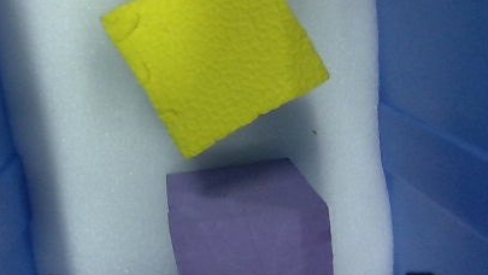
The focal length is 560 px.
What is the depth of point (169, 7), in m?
0.191
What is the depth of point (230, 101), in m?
0.196
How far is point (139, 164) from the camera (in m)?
0.259
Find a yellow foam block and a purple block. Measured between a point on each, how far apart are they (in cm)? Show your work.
Yellow foam block: pixel (215, 45), depth ≈ 19.3 cm
Purple block: pixel (250, 226), depth ≈ 20.4 cm
Difference across the image ≈ 6.7 cm
Depth difference = 20.4 - 19.3 = 1.1 cm
Straight-line distance = √(difference across the image² + depth difference²) = √(6.7² + 1.1²) = 6.8 cm
